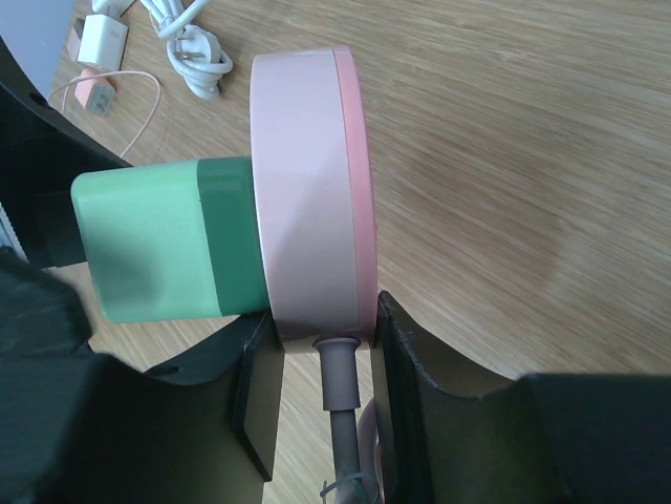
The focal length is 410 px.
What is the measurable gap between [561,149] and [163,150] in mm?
372

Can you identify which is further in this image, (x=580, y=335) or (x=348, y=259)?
(x=580, y=335)

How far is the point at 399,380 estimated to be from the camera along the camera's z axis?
0.087 meters

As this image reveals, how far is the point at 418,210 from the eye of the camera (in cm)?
24.9

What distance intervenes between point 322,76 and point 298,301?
0.186ft

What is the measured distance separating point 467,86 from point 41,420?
9.92 inches

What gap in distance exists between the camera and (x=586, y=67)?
20.1cm

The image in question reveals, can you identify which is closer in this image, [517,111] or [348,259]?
[348,259]

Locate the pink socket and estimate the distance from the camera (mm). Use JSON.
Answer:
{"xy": [309, 179], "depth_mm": 96}

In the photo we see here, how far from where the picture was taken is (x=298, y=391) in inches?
11.66

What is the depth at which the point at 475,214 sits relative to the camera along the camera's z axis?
229 mm

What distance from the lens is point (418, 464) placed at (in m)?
0.069

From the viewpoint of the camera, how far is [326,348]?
114 millimetres

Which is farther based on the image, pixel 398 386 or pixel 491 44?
pixel 491 44

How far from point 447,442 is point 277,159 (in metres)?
0.069

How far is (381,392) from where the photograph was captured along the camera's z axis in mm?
106

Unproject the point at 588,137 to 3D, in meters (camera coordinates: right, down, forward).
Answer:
(0.123, -0.056, 0.198)

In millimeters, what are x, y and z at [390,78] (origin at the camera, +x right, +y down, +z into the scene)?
(35, -113, 268)
